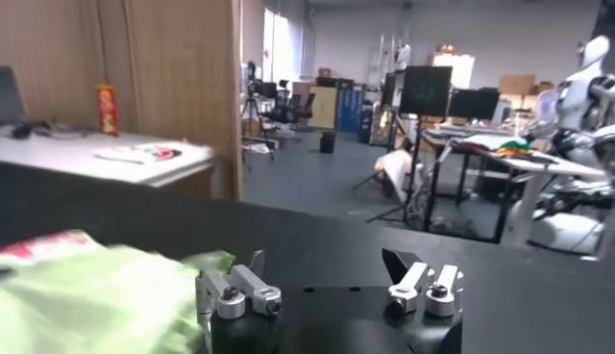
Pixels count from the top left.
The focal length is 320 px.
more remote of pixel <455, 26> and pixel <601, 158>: Pixel <455, 26>
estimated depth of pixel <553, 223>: 230 cm
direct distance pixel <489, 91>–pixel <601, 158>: 166 cm
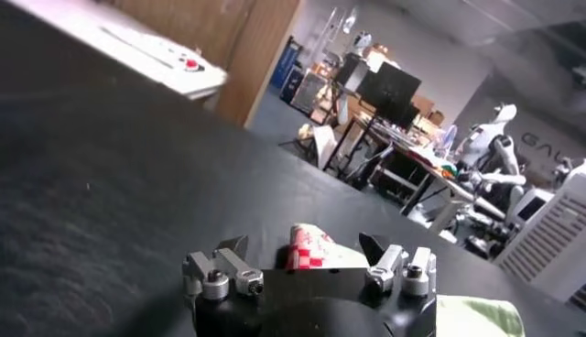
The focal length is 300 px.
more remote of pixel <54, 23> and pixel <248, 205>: Pixel <54, 23>
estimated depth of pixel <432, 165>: 181 cm
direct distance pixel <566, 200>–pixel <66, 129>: 174 cm
